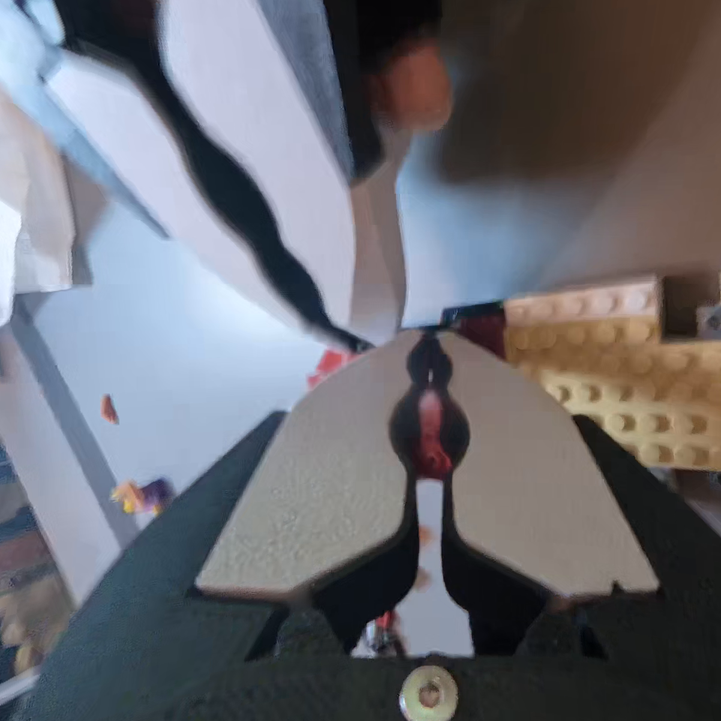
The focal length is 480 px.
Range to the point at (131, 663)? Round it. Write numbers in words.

Six centimetres

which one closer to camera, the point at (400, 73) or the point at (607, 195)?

The point at (400, 73)

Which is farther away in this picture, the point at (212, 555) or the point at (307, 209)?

The point at (307, 209)

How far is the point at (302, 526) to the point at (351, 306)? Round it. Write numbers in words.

Six centimetres

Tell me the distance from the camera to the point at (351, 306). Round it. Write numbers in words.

Twelve centimetres

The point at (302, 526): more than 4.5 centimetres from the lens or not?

Yes

